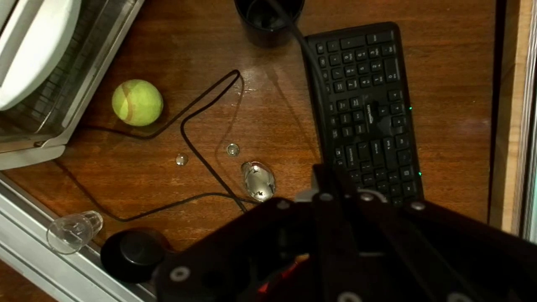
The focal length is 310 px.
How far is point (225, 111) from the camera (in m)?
0.458
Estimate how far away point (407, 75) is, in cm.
45.5
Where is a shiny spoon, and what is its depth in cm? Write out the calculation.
Pixel: (259, 181)
Endpoints: (244, 184), (274, 176)
Span in pixels = √((274 - 244)² + (184 - 176)²) = 31 px
Physical span ≈ 4.5 cm
Depth = focal length · physical span / span in pixels = 310 · 4.5 / 31 = 45.0 cm
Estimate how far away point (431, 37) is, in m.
0.449
